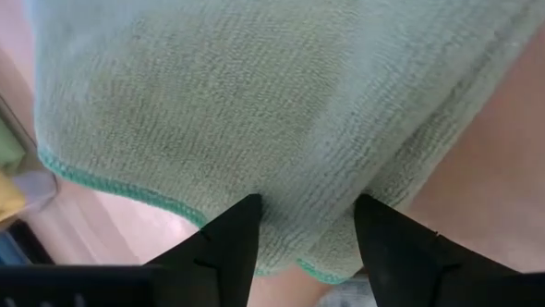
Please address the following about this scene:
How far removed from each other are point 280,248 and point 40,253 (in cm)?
44.3

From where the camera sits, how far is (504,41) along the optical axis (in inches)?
2.99

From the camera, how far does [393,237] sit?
0.077 m

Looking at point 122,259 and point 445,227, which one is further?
point 122,259

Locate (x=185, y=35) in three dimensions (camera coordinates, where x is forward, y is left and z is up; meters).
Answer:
(0.115, 0.033, 0.045)

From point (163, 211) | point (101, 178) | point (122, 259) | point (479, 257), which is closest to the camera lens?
point (479, 257)

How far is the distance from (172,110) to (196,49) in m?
0.026

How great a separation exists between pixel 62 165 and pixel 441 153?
15.3 cm

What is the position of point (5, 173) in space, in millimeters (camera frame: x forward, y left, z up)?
(274, 241, -18)

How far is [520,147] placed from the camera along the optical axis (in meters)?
0.083

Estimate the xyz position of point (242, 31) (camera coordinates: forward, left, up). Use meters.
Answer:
(0.107, 0.011, 0.043)

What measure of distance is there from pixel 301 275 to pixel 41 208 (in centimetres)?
33.5

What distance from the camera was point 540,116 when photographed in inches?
3.08

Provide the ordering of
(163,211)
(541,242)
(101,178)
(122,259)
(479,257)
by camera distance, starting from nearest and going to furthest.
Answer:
(479,257) → (541,242) → (101,178) → (163,211) → (122,259)

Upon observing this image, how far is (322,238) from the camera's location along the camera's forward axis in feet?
0.380

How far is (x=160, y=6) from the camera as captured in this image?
118 mm

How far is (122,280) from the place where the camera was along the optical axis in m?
0.035

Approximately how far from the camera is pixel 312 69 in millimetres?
103

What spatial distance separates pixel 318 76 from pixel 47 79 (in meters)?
0.119

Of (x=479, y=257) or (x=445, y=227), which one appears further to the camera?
(x=445, y=227)

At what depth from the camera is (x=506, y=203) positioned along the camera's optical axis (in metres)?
0.091

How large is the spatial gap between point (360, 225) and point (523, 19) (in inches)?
2.80

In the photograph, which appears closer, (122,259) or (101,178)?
(101,178)
